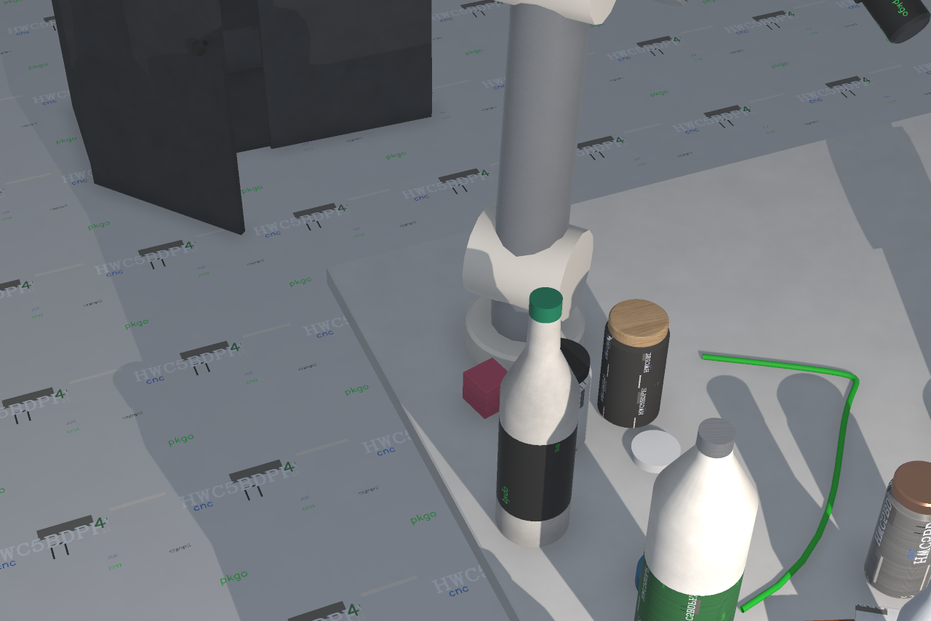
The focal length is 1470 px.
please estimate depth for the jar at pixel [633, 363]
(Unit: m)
1.54 metres
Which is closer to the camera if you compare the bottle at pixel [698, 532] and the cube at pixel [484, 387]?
the bottle
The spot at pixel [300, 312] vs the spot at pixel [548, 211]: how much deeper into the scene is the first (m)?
1.18 metres
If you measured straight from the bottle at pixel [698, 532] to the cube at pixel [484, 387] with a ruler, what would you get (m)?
0.44 metres
